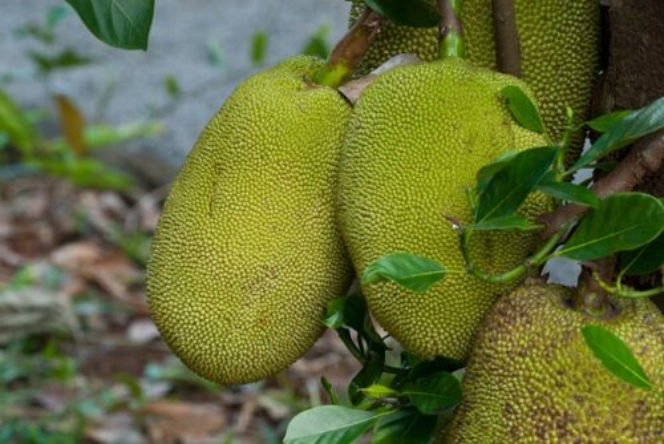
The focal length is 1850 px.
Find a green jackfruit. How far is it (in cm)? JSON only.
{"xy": [254, 230], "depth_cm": 214.5}
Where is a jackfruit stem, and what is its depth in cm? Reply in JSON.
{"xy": [349, 51], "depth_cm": 223.0}
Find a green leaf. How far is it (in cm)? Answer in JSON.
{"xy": [405, 271], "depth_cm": 191.1}
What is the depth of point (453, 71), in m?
2.08
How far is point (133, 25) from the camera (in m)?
2.06
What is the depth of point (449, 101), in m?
2.05
